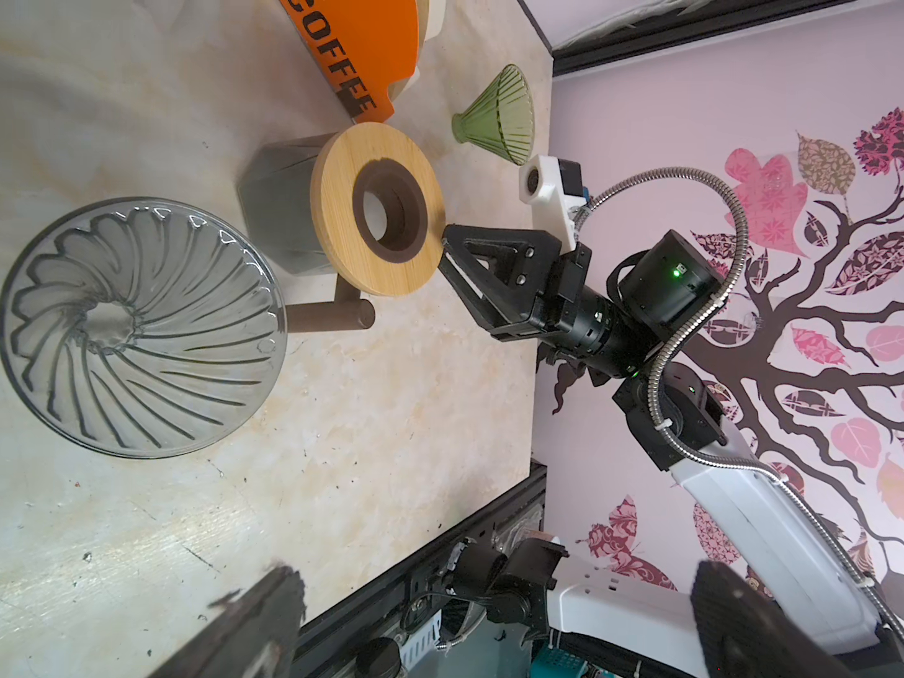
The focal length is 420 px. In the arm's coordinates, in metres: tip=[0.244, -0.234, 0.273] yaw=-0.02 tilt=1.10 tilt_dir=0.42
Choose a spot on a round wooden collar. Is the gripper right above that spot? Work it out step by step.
Round wooden collar: at (370, 159)
Going straight down, the gripper lands at: (59, 437)
Error right in the image ≈ 0.115 m
Error up in the image ≈ 0.150 m
Image right, in the arm's axes = (cos(yaw), sin(yaw)) = (cos(-0.02), sin(-0.02)) = (1.000, -0.020)
Image up, in the arm's axes = (-sin(yaw), cos(yaw)) = (0.020, 1.000)
Move = error right × image right + error up × image up = 0.115 × (1.000, -0.020) + 0.150 × (0.020, 1.000) = (0.118, 0.148) m
New position = tip + move = (0.244, -0.234) + (0.118, 0.148) = (0.362, -0.086) m
Length of the move = √(0.118² + 0.148²) = 0.189 m
Lined up (within 0.02 m)? 0.189 ≥ 0.02, so no
